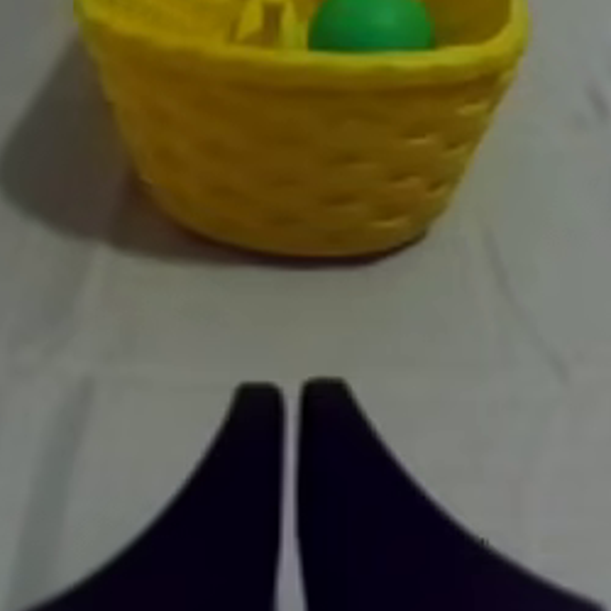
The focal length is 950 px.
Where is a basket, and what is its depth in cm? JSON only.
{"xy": [292, 155], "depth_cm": 37.6}
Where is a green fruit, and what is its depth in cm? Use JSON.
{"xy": [370, 20], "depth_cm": 47.9}
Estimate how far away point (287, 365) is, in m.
0.38
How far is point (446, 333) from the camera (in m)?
0.39
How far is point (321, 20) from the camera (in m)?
0.49
